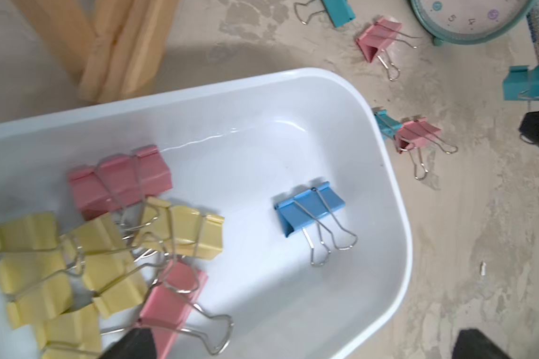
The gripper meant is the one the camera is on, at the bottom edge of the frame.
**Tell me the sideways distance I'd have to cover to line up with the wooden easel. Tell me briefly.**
Around 103mm to the left.

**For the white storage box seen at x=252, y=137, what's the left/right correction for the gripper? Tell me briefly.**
Around 43mm to the left.

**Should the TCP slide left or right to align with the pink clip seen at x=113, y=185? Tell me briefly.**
Left for the pink clip seen at x=113, y=185.

